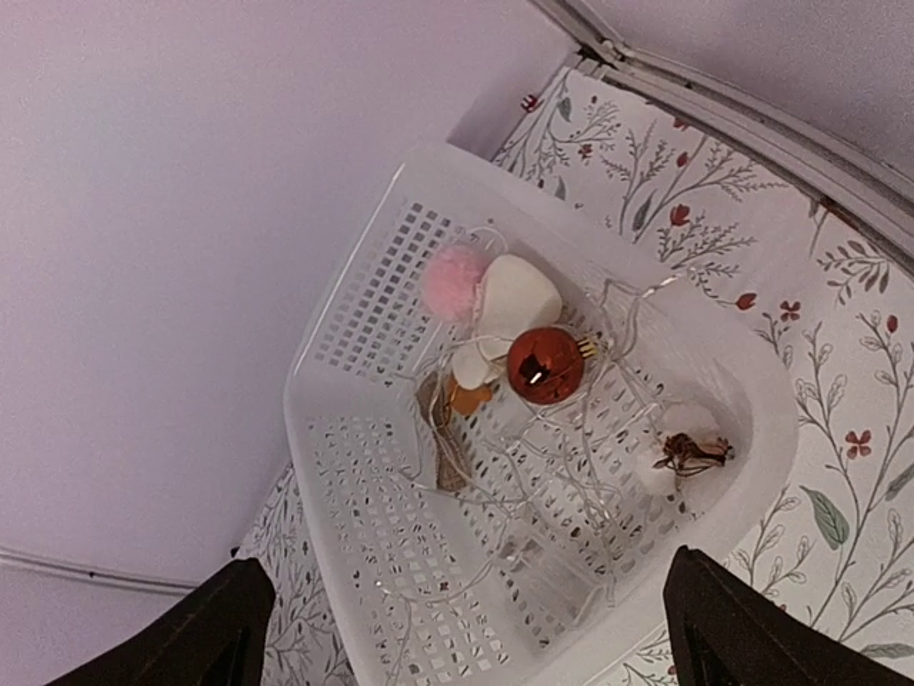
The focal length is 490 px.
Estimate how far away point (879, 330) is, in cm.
16.8
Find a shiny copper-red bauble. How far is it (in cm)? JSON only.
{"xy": [544, 356], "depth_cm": 27.9}
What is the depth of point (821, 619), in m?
0.15
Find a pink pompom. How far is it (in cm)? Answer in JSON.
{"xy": [452, 275], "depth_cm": 37.1}
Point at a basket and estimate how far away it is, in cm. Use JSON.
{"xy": [397, 546], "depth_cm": 31.8}
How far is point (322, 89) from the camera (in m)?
0.39
